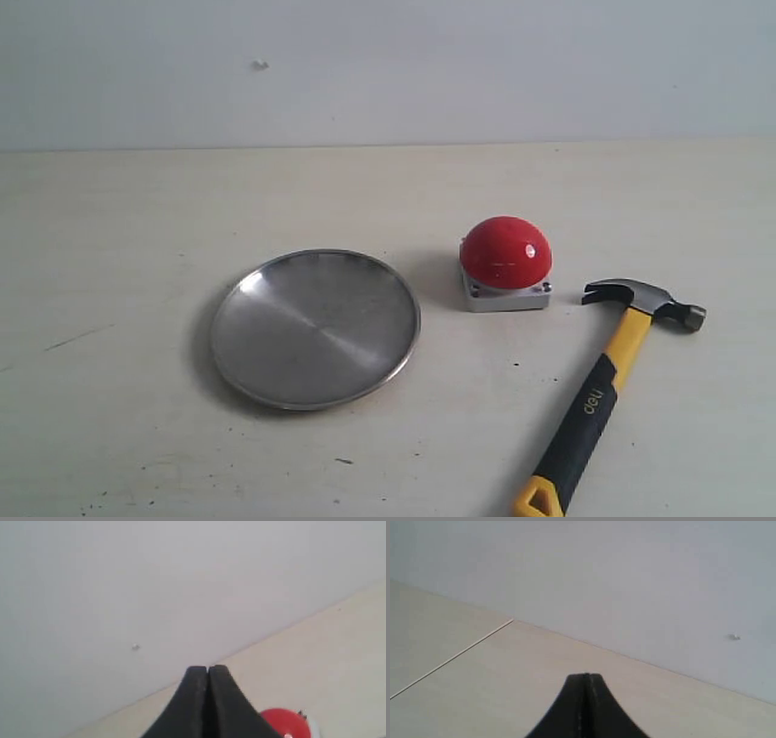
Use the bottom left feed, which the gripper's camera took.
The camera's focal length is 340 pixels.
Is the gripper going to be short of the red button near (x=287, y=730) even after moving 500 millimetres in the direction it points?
no
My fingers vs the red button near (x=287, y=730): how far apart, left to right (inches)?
Roughly 3.7 inches right for the red button near (x=287, y=730).
